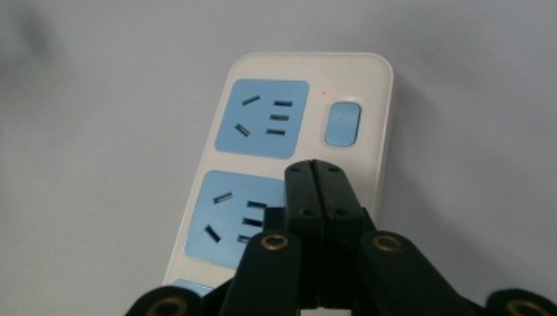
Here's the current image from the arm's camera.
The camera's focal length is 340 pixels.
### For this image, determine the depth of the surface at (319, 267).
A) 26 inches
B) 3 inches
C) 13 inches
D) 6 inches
B

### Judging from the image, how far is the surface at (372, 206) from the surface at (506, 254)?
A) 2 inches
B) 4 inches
A

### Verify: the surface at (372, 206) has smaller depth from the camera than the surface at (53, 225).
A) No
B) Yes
B

